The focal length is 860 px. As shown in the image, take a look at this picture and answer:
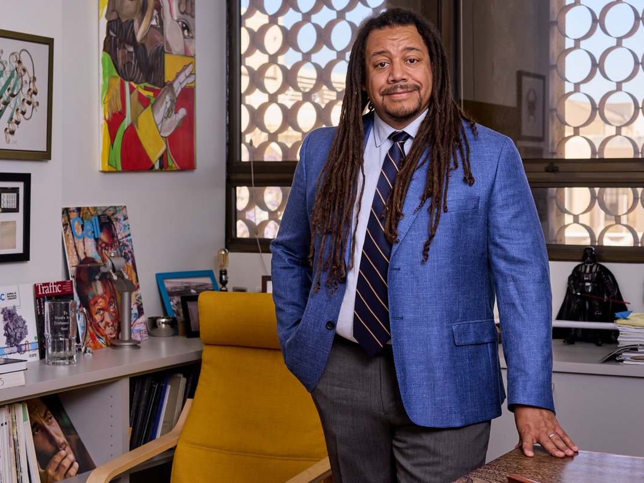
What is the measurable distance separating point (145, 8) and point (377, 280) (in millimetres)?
2012

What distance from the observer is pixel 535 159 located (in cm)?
337

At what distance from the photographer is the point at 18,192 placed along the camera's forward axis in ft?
9.21

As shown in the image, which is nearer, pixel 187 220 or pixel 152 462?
pixel 152 462

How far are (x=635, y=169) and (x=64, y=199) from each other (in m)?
2.09

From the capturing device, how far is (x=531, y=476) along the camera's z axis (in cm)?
133

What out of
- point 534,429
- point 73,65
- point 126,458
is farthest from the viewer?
point 73,65

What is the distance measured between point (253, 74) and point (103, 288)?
123 cm

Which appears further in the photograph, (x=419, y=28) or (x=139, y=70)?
(x=139, y=70)

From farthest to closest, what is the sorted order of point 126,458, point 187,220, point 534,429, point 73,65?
1. point 187,220
2. point 73,65
3. point 126,458
4. point 534,429

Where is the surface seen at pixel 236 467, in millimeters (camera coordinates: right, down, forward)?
(-272, 718, 2743)

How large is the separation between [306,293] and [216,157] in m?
1.90

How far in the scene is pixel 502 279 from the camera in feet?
5.61

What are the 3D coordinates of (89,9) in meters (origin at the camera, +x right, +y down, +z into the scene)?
(-0.85, -0.85, 3.16)

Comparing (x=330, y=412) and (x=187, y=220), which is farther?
(x=187, y=220)

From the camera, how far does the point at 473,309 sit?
1.73 meters

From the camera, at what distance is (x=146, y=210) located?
3.42 m

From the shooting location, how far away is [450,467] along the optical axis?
1.70 metres

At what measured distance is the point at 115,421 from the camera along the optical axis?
278cm

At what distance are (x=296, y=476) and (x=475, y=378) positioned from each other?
84 centimetres

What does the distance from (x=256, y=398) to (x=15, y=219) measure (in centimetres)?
97

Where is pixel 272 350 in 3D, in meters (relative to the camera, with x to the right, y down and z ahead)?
(-0.16, 0.35, 2.80)

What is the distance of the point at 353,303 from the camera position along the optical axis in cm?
178
